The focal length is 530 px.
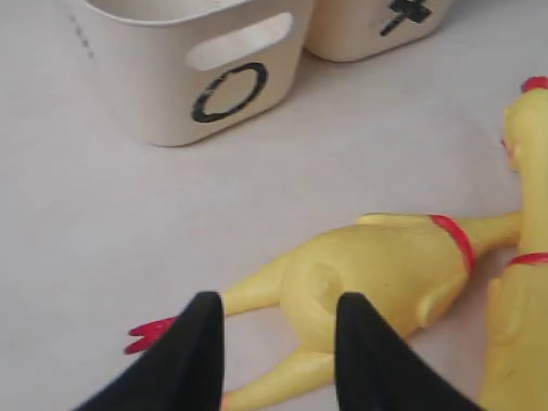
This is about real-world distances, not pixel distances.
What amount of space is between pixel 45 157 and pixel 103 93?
7.8 cm

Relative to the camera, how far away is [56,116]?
0.453m

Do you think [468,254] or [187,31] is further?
[468,254]

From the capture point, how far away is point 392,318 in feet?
1.065

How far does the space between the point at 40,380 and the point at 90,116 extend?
0.215 m

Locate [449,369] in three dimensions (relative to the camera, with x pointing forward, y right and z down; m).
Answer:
(0.375, 0.121, 0.113)

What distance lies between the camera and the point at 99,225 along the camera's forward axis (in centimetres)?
40.7

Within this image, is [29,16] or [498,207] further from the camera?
[29,16]

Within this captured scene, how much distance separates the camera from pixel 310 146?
458 millimetres

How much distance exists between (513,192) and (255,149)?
22.0 centimetres

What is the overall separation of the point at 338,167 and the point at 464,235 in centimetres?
12.9

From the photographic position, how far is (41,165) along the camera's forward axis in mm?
428

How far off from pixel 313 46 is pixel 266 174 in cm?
13.6

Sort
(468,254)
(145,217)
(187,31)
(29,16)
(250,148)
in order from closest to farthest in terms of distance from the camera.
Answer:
1. (187,31)
2. (468,254)
3. (145,217)
4. (250,148)
5. (29,16)

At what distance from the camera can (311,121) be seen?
472mm

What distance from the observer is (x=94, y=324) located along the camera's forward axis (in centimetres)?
37.0

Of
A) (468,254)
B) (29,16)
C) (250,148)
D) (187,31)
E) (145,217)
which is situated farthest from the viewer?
(29,16)

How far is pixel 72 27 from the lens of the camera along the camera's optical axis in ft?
1.646

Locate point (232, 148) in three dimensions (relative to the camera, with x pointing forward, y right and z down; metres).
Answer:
(0.451, -0.035, -0.049)

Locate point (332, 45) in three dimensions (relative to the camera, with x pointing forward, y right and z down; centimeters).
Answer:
(47.2, 5.2, -14.3)

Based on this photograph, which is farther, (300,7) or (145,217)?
(145,217)

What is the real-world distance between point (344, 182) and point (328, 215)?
0.035m

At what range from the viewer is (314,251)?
1.085 feet
